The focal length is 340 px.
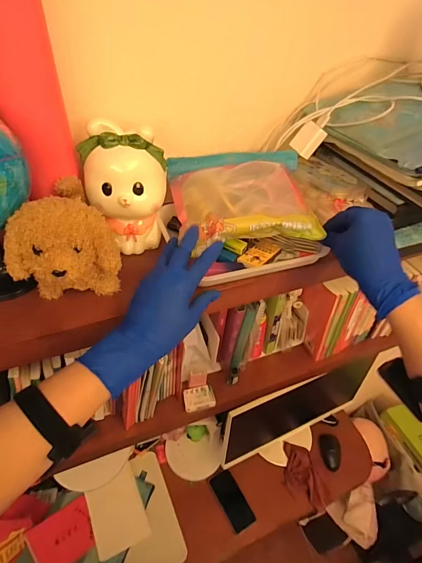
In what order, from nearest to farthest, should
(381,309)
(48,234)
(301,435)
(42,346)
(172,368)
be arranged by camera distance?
(48,234) < (381,309) < (42,346) < (172,368) < (301,435)

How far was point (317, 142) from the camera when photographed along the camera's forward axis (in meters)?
0.530

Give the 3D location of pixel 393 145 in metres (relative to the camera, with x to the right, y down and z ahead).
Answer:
(0.240, -0.179, 0.457)

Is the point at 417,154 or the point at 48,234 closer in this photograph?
the point at 48,234

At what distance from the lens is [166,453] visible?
1.074 m

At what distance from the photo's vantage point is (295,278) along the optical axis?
0.511 meters

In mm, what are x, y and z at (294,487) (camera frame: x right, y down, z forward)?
(250, 615, 1028)

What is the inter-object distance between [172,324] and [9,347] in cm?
19.0

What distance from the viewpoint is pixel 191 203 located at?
49.5 cm

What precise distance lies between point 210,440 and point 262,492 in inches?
8.30

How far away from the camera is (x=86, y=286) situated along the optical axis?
1.364 feet

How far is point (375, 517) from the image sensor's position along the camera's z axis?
1247 millimetres

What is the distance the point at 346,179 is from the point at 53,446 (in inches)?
20.81

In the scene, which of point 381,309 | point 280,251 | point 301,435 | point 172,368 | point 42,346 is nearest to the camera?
point 381,309

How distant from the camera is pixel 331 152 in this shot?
0.612 m

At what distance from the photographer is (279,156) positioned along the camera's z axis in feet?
1.762

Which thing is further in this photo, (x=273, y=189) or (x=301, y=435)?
(x=301, y=435)

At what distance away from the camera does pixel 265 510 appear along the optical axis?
99.4 centimetres

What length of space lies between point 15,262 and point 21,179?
86 mm

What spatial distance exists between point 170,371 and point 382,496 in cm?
111.9

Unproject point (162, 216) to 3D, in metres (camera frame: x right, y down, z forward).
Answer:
(-0.075, -0.100, 0.532)

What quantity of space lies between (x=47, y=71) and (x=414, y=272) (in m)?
0.718

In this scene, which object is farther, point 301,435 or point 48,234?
point 301,435
